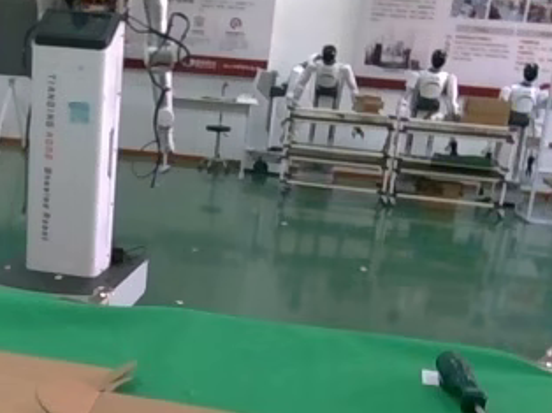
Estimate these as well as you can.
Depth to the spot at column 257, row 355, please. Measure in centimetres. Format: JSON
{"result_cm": 72.5}
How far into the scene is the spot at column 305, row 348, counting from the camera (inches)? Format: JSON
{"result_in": 29.8}
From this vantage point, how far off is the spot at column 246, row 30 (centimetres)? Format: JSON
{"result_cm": 659.8}
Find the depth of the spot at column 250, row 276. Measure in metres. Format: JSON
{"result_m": 3.748}
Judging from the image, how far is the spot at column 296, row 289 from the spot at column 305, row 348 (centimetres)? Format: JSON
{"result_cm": 288.6}
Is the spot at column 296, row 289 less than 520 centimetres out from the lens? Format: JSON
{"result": true}
